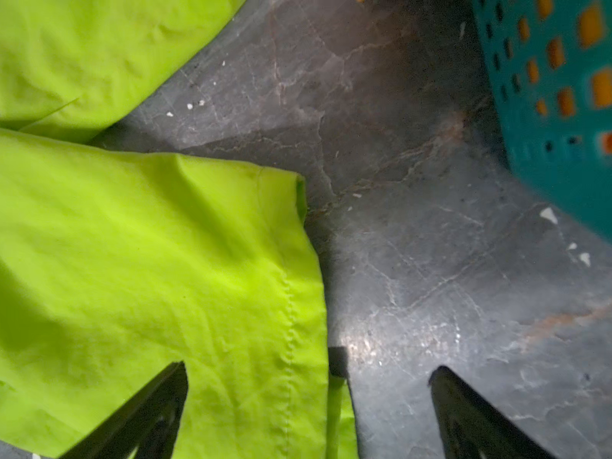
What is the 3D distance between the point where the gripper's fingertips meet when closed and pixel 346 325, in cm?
5.4

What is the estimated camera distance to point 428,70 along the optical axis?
0.378ft

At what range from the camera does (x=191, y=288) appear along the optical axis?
0.463 feet

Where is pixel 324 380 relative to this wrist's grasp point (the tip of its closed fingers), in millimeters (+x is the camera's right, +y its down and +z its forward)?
(8, 19, 33)

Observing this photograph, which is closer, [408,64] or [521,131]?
[521,131]

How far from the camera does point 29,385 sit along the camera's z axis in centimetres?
15.1

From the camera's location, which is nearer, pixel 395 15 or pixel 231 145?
pixel 395 15

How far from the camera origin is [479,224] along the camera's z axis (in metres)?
0.12

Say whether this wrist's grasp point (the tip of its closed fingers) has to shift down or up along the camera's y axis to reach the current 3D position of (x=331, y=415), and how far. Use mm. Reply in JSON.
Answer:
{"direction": "down", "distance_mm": 44}

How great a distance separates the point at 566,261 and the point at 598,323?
31 millimetres

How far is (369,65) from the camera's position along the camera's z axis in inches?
4.73

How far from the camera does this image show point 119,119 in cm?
15.2

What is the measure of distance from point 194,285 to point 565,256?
0.593 ft

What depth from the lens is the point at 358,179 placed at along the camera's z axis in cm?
13.0

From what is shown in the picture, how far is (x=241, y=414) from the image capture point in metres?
0.14

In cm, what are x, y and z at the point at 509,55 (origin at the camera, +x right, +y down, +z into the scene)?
(6.6, -5.3, 8.2)

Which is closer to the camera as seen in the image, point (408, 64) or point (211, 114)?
point (408, 64)

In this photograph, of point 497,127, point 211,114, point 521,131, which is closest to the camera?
point 521,131

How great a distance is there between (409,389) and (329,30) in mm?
179

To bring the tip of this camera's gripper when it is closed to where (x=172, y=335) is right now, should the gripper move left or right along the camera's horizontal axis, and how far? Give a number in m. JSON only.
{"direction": "left", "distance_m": 0.076}

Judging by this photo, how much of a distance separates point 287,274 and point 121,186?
95 millimetres

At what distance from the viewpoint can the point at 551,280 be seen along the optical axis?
117 mm

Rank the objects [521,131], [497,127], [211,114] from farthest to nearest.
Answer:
[211,114] > [497,127] > [521,131]

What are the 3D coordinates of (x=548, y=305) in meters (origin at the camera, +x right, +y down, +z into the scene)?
(0.115, 0.034, 0.119)

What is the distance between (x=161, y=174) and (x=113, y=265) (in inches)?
2.27

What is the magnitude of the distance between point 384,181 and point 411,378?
10.2 centimetres

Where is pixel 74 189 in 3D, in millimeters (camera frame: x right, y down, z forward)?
(-123, -20, 139)
